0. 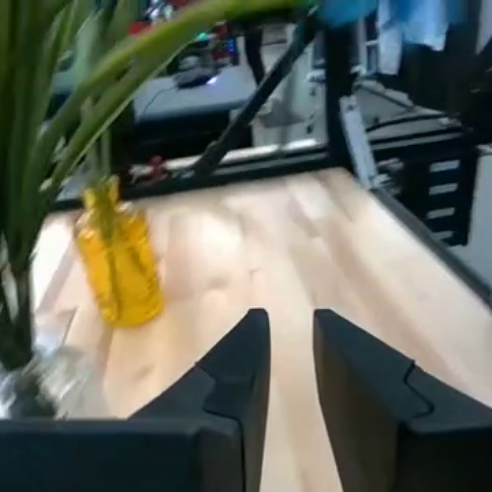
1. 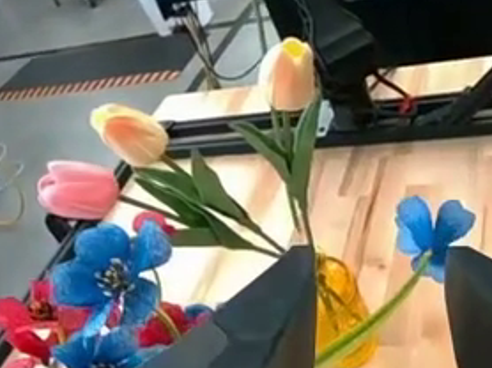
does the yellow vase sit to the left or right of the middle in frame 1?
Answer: right
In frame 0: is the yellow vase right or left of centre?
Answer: left
